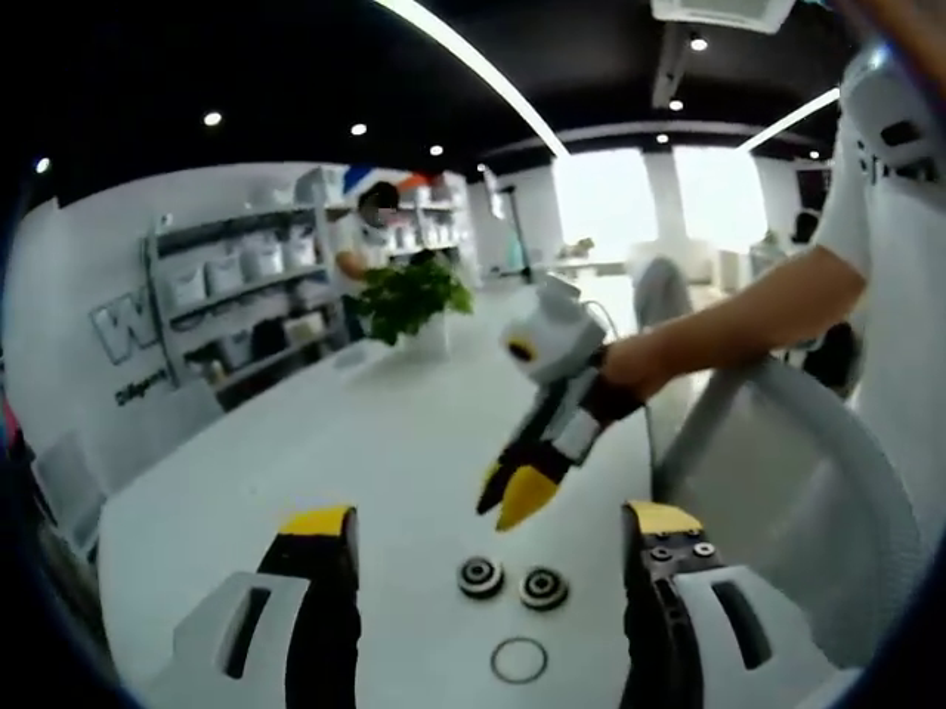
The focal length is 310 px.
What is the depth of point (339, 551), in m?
0.07
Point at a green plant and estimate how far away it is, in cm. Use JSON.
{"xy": [402, 296], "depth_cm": 83.7}
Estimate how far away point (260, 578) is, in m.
0.05
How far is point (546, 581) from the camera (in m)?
0.22
